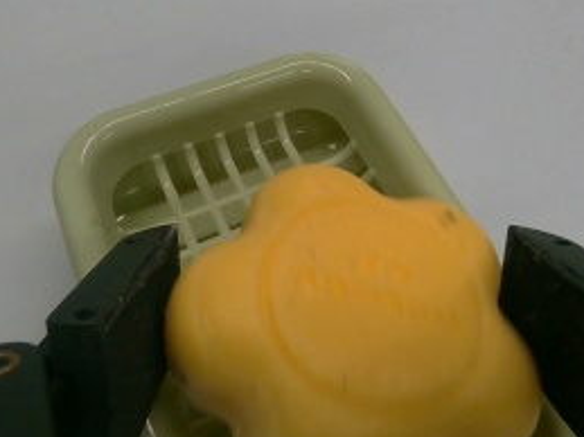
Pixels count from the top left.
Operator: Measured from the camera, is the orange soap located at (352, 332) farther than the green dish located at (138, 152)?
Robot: no
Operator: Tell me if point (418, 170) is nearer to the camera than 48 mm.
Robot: no
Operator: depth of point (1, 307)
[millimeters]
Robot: around 127 mm
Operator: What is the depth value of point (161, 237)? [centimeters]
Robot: around 8.7 cm
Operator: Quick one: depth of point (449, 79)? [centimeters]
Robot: around 17.0 cm
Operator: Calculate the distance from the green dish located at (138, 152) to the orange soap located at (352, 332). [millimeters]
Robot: around 77 mm
